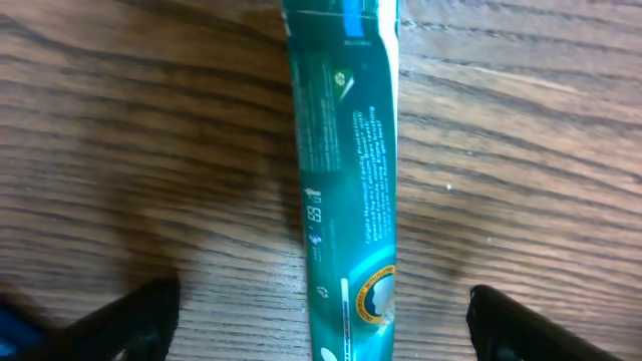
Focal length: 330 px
- Any idea how far the surface at 249,303 is from the surface at 409,307?
- ~5 centimeters
- Which is closer to the camera if you compare the surface at 409,307 and the surface at 440,15?
- The surface at 440,15 is the nearer one.
- Please report the distance between the lens and the surface at 249,303.
- Close to 10 centimeters.
- What depth would a depth sensor at the camera report for the surface at 496,92?
- Around 8 centimeters.
- How far into the scene is the surface at 169,120, counting from the camera?
- 8 centimeters, roughly.
